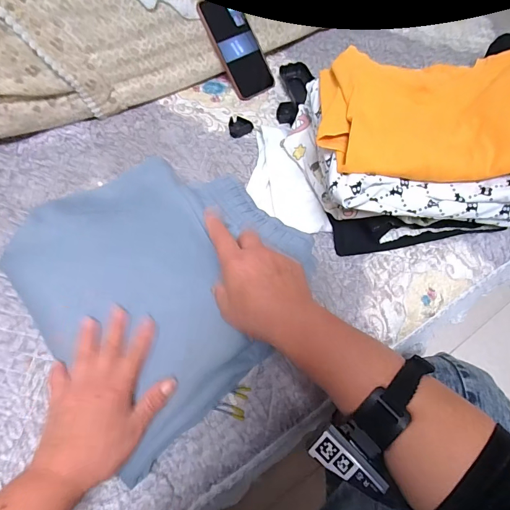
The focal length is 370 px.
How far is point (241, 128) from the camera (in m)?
0.60
